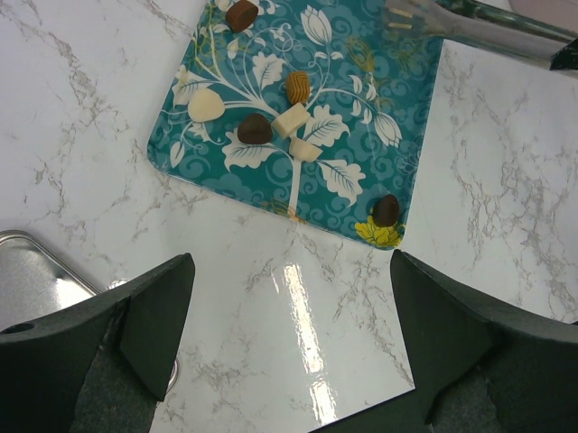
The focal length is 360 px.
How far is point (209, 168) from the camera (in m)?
0.334
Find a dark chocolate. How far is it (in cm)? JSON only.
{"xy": [254, 131], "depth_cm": 33.0}
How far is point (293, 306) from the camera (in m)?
0.340
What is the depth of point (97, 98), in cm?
31.9
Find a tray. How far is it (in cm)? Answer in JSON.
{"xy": [372, 76], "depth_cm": 40.6}
